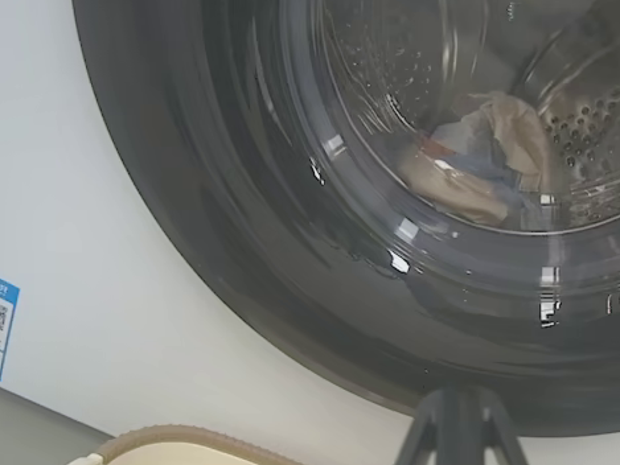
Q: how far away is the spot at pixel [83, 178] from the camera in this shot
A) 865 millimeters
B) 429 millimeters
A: B
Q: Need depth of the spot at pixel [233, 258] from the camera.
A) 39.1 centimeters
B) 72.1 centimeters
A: A
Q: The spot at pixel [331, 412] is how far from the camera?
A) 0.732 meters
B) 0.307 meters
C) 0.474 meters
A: C
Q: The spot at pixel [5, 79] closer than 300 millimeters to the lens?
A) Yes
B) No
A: B
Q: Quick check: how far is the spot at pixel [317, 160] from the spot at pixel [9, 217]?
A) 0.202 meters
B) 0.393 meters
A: A
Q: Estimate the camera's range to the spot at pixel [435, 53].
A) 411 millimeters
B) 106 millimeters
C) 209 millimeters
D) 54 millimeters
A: A
